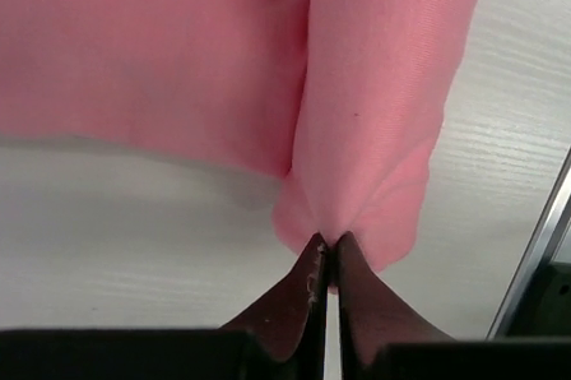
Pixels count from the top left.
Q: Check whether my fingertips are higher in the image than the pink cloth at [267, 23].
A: No.
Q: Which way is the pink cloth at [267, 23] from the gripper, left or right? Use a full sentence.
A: Relative to my fingers, the pink cloth at [267, 23] is on my left.
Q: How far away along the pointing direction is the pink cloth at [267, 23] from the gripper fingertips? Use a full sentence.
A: Along the gripper's pointing direction, the pink cloth at [267, 23] lies ahead of the fingertips by 6.1cm.
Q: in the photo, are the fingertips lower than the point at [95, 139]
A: Yes.
